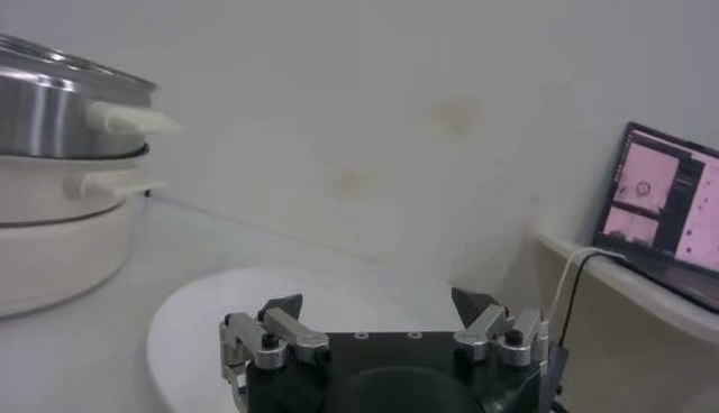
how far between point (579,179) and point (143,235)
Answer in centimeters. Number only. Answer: 79.8
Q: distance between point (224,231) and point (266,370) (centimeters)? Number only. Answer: 54.7
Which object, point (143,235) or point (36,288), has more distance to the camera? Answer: point (143,235)
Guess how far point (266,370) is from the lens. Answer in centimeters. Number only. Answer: 14.4
